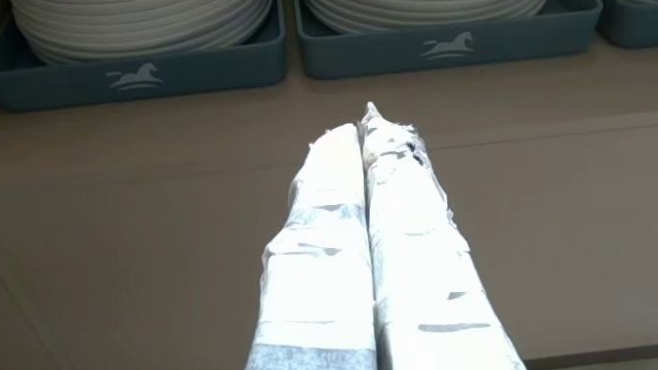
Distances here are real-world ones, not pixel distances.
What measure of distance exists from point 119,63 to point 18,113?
0.106 meters

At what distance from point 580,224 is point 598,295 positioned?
128 mm

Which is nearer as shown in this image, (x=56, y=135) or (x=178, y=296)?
(x=56, y=135)

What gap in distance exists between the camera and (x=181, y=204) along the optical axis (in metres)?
0.502

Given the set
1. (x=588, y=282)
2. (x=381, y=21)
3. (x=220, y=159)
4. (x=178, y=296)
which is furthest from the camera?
(x=588, y=282)

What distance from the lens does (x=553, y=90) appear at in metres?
0.513

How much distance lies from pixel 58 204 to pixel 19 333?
19.5cm

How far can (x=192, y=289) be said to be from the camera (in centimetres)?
58.0

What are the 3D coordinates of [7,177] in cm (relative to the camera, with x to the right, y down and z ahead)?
(-24.9, -0.6, 47.6)

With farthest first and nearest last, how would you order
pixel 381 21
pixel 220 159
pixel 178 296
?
pixel 178 296, pixel 381 21, pixel 220 159

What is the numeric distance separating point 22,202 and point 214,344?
0.831 feet

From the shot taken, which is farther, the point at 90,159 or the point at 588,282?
the point at 588,282

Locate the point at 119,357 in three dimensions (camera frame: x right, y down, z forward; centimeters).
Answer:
(-21.9, 18.0, 64.7)

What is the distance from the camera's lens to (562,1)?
0.560 meters

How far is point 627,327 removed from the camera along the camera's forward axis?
2.324ft

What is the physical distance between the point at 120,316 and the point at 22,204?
0.537 ft

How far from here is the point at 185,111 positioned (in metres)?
0.517

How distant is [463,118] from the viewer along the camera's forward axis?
498 millimetres

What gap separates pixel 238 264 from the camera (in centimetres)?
56.2

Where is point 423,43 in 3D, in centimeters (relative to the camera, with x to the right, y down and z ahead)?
(7.7, -11.7, 52.0)

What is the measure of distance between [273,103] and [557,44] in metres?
0.245

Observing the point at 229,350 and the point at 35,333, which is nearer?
the point at 35,333

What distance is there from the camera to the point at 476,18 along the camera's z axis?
52.3 cm
